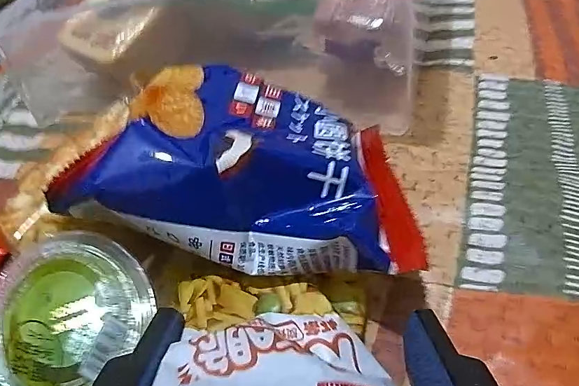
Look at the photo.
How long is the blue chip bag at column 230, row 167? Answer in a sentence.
Based on the photo, the length of the blue chip bag at column 230, row 167 is estimated at 8.8 centimetres.
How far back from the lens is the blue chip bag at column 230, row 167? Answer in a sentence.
The blue chip bag at column 230, row 167 is at a depth of 11.4 centimetres.
